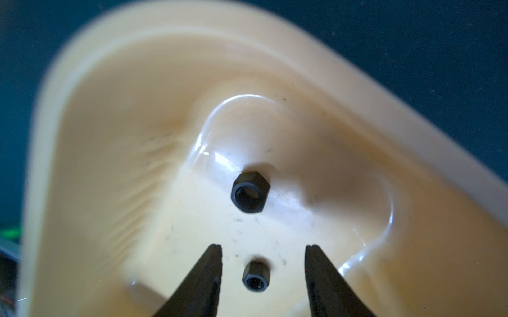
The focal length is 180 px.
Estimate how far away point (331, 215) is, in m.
0.107
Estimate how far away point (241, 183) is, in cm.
9.8
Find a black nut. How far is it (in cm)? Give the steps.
Position in the image: (251, 186)
Opposite edges: (243, 212), (255, 171)
Span in the image = sqrt((255 - 243)^2 + (212 - 171)^2) = 43 px
Actual span ≈ 2.3 cm
Distance from the camera = focal length * actual span / span in the image = 180 * 2.3 / 43 = 9.6 cm
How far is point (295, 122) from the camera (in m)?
0.095
